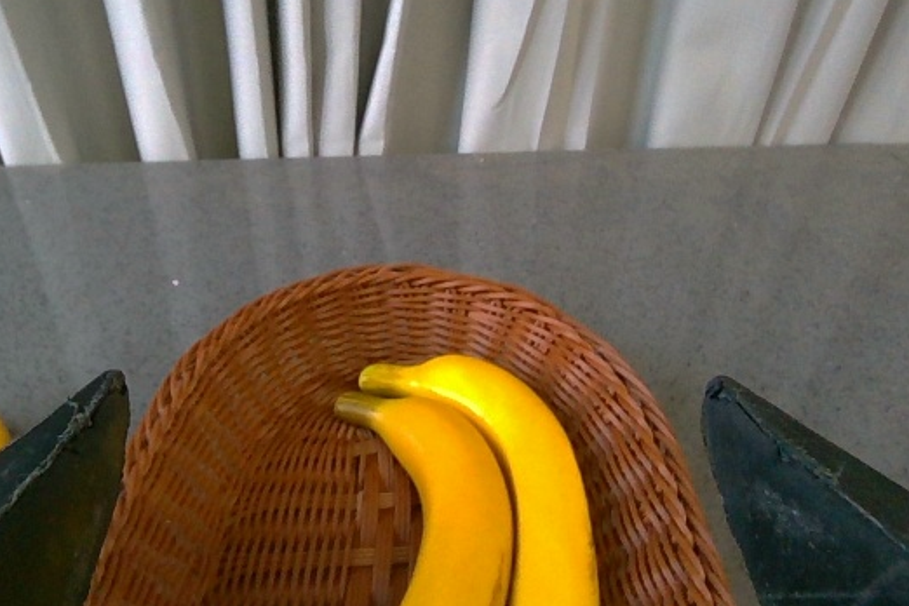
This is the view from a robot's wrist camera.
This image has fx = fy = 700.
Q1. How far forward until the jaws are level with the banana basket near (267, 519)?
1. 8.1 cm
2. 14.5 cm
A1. 2.

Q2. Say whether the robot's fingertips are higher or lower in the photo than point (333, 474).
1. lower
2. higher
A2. 2.

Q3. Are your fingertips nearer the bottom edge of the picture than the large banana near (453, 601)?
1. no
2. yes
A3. 1.

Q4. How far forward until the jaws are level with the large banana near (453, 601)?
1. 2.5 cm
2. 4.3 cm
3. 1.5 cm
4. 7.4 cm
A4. 4.

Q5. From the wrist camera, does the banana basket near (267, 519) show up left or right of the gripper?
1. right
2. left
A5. 2.

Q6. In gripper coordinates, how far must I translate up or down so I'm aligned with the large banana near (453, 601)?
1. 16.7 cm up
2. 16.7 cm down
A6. 2.

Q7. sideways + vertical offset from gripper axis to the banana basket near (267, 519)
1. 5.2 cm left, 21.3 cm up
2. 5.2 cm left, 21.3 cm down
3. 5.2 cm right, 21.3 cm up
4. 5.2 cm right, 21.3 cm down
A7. 2.

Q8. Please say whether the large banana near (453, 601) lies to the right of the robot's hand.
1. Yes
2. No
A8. 1.

